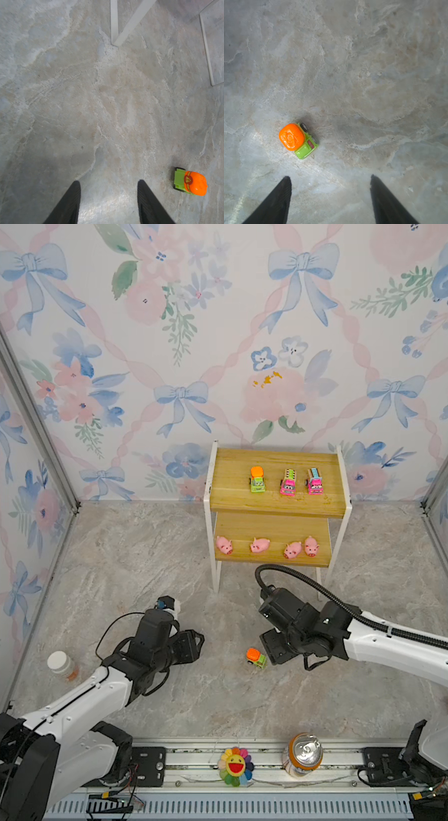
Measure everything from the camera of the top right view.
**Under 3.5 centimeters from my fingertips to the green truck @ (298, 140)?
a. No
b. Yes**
a.

